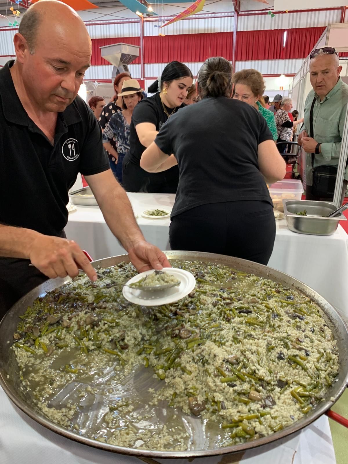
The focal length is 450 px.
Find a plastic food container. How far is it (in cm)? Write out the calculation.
Location: (285, 192)
Edge pixels: (272, 200), (301, 183)
Size in pixels = √((301 − 272)² + (200 − 183)²) = 34 px
Real size ≈ 15.9 cm
Distance from the camera = focal length × real size ÷ size in pixels = 450 × 15.9 ÷ 34 = 210.4 cm
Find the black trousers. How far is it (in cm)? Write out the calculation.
Location: (227, 229)
Edge pixels: (169, 229), (275, 230)
Size in pixels = √((275 − 169)² + (230 − 229)²) = 106 px
Real size ≈ 35.9 cm
Distance from the camera = focal length × real size ÷ size in pixels = 450 × 35.9 ÷ 106 = 152.4 cm
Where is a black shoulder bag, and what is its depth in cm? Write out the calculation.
Location: (321, 171)
Edge pixels: (314, 98), (326, 197)
Size in pixels = √((326 − 314)² + (197 − 98)²) = 100 px
Real size ≈ 53.6 cm
Distance from the camera = focal length × real size ÷ size in pixels = 450 × 53.6 ÷ 100 = 241.2 cm
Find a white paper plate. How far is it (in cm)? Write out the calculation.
Location: (162, 294)
Edge pixels: (124, 296), (195, 282)
Size in pixels = √((195 − 124)² + (296 − 282)²) = 72 px
Real size ≈ 18.9 cm
Distance from the camera = focal length × real size ÷ size in pixels = 450 × 18.9 ÷ 72 = 118.1 cm
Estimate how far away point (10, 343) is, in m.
1.114
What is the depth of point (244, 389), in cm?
99.5
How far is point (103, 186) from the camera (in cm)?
147.5
